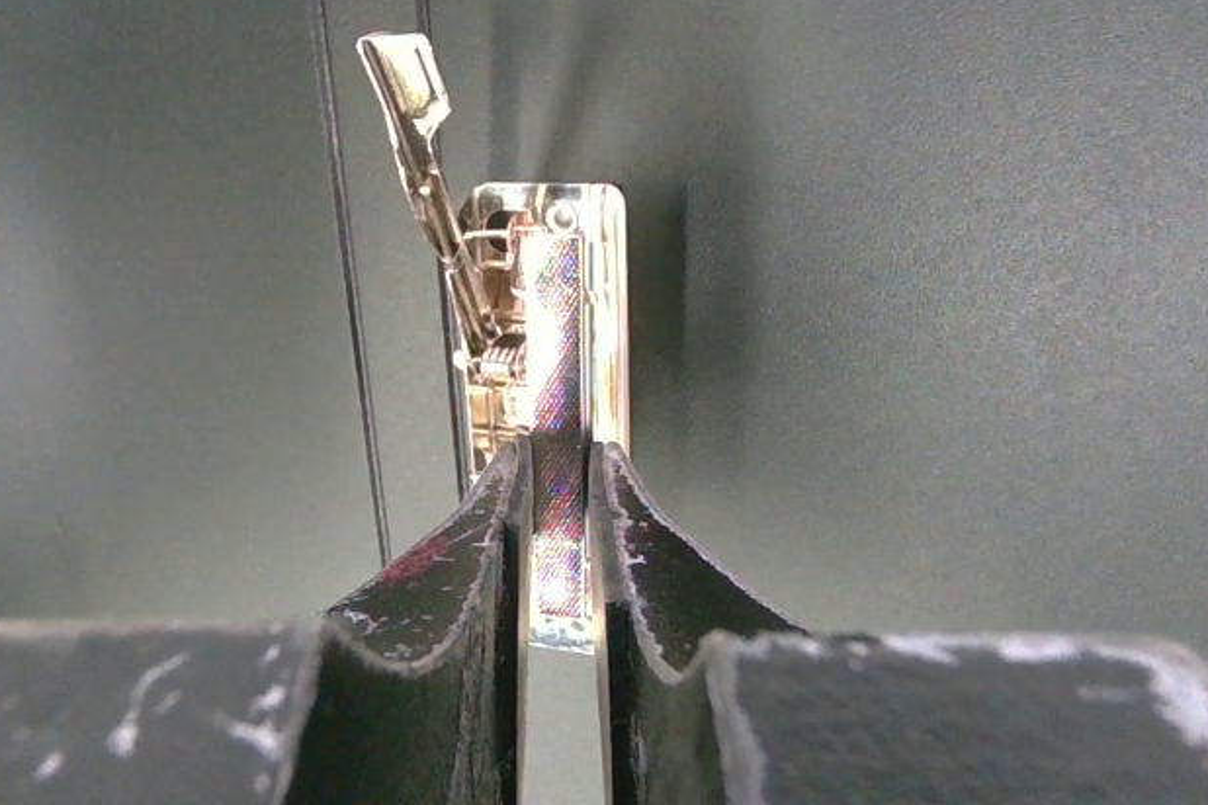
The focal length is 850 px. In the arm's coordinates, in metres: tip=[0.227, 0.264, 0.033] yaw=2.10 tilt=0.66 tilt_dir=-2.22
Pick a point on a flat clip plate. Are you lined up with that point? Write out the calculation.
Flat clip plate: pixel (550, 278)
Spot straight below the gripper: (566, 456)
Gap right in the picture ≈ -0.005 m
Gap up in the picture ≈ 0.031 m
Picture right, in the arm's axes = (cos(yaw), sin(yaw)) = (cos(2.10), sin(2.10)) = (-0.505, 0.863)
Picture up, in the arm's axes = (-sin(yaw), cos(yaw)) = (-0.863, -0.505)
Move = gap right × picture right + gap up × picture up = -0.005 × (-0.505, 0.863) + 0.031 × (-0.863, -0.505) = (-0.024, -0.020) m
Goal = tip + move = (0.227, 0.264) + (-0.024, -0.020) = (0.203, 0.244) m
Distance to move = √((-0.024)² + (-0.020)²) = 0.031 m
Lined up (within 0.02 m)? 0.031 ≥ 0.02, so no
